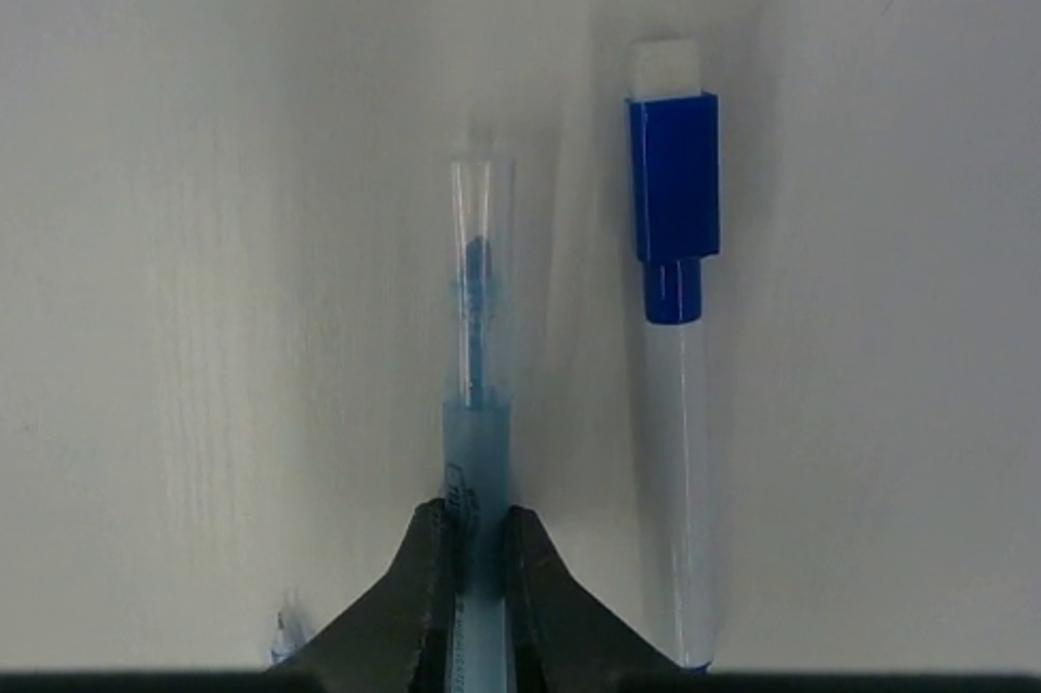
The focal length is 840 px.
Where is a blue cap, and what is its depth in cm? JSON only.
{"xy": [676, 131], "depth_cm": 11.6}
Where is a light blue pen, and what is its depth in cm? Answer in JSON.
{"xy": [475, 416], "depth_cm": 13.9}
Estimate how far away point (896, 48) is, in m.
0.120
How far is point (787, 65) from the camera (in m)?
0.122
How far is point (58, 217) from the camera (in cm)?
13.7
